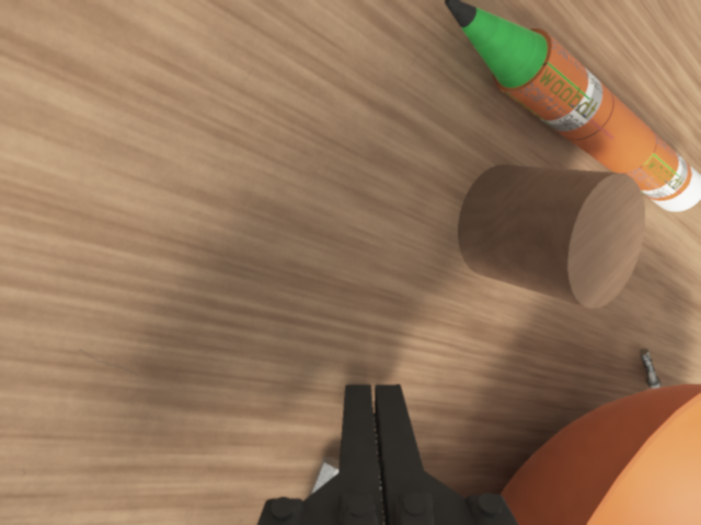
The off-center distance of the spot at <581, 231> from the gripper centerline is 5 cm right.
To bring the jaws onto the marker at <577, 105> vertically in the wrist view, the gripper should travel 7 cm up.
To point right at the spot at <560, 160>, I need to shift 7 cm right and 5 cm up.
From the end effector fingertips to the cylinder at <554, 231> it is 6 cm.
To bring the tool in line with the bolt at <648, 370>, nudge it right.
